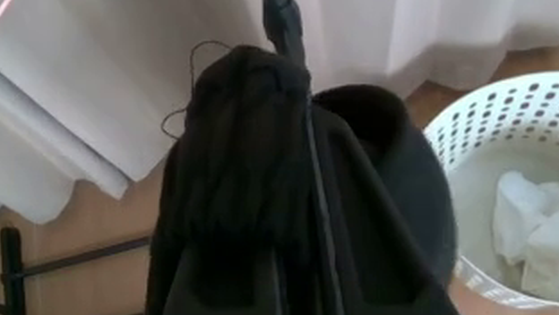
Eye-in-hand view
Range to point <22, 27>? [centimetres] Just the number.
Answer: 80.5
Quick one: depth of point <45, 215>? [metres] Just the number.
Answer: 1.329
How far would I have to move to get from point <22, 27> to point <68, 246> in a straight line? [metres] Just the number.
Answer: 0.680
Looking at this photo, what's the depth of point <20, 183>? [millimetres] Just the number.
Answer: 1192
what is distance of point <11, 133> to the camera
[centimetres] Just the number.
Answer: 108.3
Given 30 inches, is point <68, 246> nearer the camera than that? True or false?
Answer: false
